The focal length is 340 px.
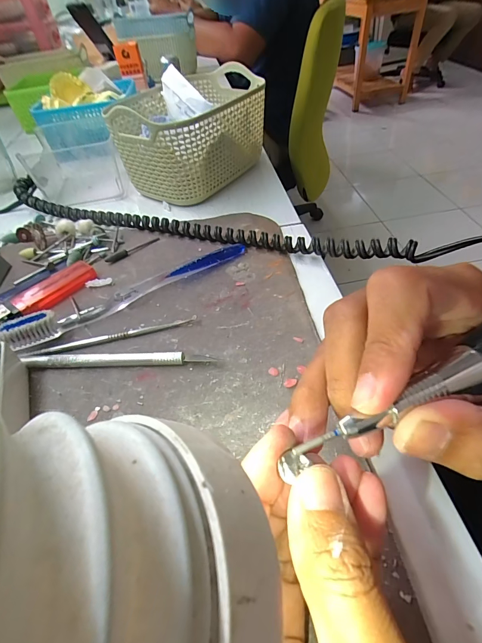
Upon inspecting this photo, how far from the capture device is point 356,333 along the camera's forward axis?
12.3 centimetres

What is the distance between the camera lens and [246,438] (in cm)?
18.0

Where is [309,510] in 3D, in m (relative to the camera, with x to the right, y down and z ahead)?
(0.019, 0.053, 0.096)

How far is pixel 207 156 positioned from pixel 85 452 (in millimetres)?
336

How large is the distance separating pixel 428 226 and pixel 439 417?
1903 millimetres

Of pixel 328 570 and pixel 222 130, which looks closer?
pixel 328 570

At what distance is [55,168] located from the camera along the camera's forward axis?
0.42 metres

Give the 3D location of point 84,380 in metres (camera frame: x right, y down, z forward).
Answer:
(-0.098, 0.037, 0.215)

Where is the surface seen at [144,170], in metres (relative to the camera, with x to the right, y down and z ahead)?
(-0.097, -0.152, 0.348)

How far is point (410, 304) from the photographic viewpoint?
0.359 ft

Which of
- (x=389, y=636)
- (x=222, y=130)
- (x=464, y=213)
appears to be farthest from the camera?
(x=464, y=213)

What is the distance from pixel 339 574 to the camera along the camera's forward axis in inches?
3.26

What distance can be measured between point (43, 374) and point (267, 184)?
11.51 inches

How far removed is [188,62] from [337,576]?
97.4 cm

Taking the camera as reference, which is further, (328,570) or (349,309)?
(349,309)

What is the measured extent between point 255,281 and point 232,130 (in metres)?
0.18

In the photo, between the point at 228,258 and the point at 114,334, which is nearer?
the point at 114,334

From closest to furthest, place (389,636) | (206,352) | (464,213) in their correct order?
(389,636)
(206,352)
(464,213)

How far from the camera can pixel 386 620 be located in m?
0.08

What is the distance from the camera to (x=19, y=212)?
0.39 m

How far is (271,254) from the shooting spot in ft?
0.94

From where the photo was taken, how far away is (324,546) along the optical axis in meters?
0.09

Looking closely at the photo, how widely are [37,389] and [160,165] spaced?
0.23 metres
